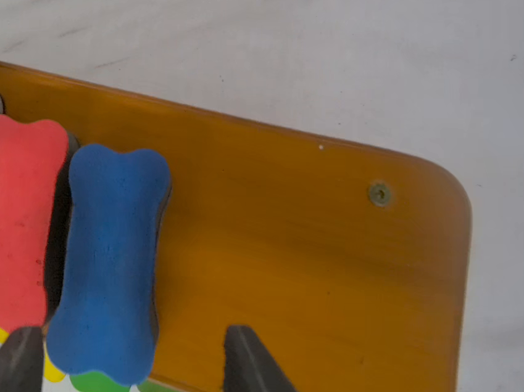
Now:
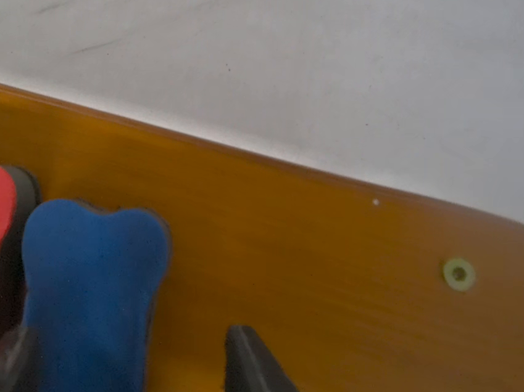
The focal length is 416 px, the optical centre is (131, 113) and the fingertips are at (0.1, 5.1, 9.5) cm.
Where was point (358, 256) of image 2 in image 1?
[309, 185]
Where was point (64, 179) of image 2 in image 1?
[96, 137]
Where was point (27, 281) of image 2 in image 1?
[73, 198]
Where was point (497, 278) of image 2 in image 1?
[407, 197]
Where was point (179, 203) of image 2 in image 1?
[179, 152]
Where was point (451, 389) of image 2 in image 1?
[377, 275]
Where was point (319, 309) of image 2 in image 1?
[281, 223]
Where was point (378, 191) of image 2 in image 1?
[323, 140]
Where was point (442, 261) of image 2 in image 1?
[368, 186]
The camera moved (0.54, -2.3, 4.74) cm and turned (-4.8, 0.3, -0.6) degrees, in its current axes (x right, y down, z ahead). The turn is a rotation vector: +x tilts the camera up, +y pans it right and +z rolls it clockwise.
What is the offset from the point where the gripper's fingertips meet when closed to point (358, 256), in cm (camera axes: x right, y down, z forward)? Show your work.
Same point in image 1: (309, 185)
Lens distortion: small
With the camera's turn undone = (309, 185) rotated by (4.8, -0.3, 0.6) degrees = (304, 151)
Shift in y = 151 − 256 = -105 px
Pixels from centre = 151 − 113 = 38 px
Depth = (focal length × move down − pixels from centre × move ahead) / shift = (416 × (-2.3) − 38 × 4.74) / (-105) = (-956.8 − 180.12) / (-105) = -1136.92 / (-105) = 10.8 cm
Right of the camera ≈ 5.9 cm
Down from the camera ≈ 3.5 cm
From the fingertips = (right, down, depth) − fingertips = (5.9, 3.5, 10.8) − (0.1, 5.1, 9.5) = (5.8, -1.6, 1.3) cm
Between the fingers? no
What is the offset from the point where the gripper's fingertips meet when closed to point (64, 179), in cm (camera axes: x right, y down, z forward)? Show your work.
Same point in image 1: (96, 137)
Lens distortion: small
With the camera's turn undone = (96, 137) rotated by (4.8, -0.3, 0.6) degrees = (94, 102)
Shift in y = 102 − 179 = -77 px
Pixels from centre = 102 − 113 = -11 px
Depth = (focal length × move down − pixels from centre × move ahead) / shift = (416 × (-2.3) − (-11) × 4.74) / (-77) = (-956.8 − (-52.14)) / (-77) = -904.66 / (-77) = 11.7 cm
Right of the camera ≈ -1.9 cm
Down from the camera ≈ 1.7 cm
From the fingertips = (right, down, depth) − fingertips = (-1.9, 1.7, 11.7) − (0.1, 5.1, 9.5) = (-2.0, -3.4, 2.2) cm
Between the fingers? no
